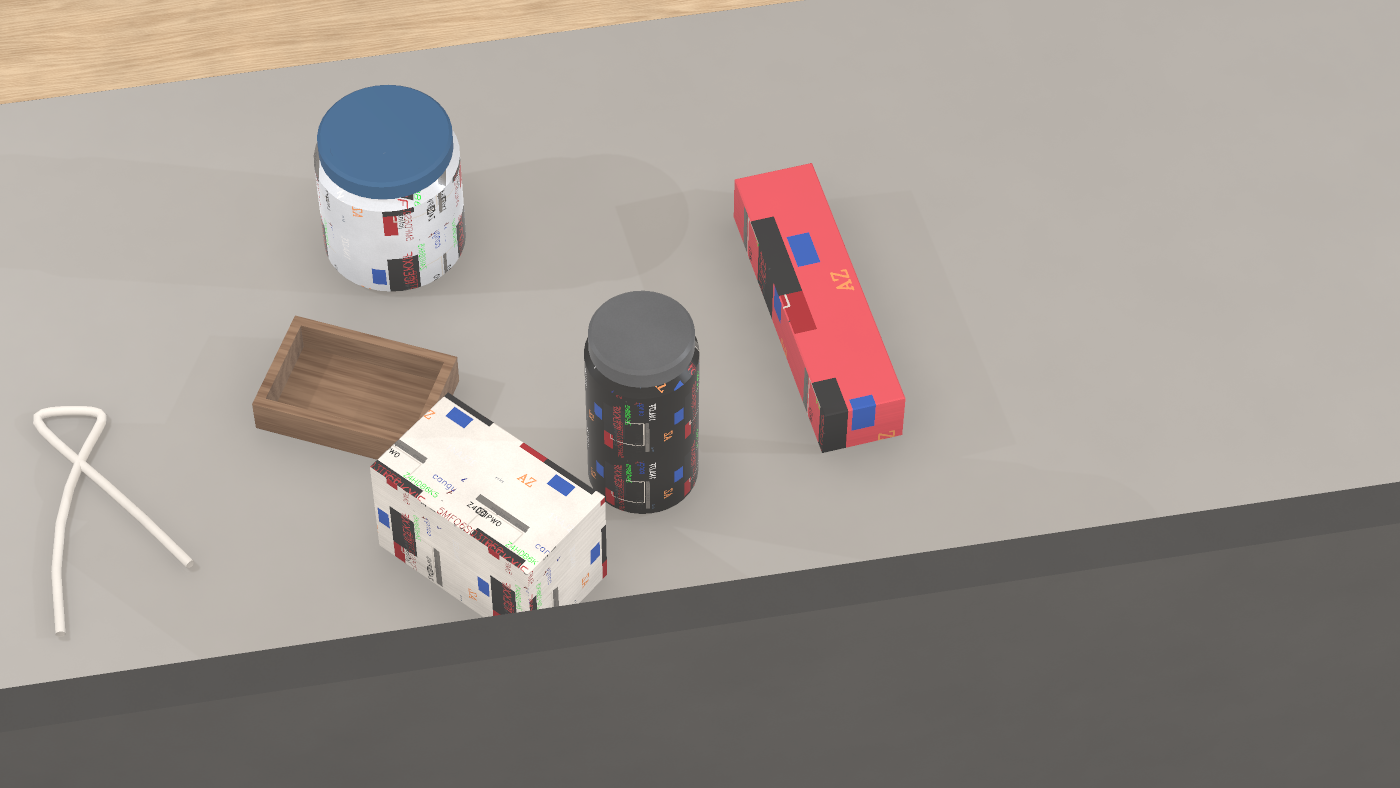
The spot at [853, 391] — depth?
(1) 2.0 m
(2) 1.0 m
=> 1
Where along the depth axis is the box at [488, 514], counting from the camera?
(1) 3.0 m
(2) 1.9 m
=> 2
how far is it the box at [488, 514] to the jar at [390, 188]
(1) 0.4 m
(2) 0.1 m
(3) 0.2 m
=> 3
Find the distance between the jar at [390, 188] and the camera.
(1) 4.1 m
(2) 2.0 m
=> 2
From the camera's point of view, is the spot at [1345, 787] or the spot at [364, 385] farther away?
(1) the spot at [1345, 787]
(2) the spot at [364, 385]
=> 2
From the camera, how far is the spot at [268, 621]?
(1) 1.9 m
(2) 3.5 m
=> 1
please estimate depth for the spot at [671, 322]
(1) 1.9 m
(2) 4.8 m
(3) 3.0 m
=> 1
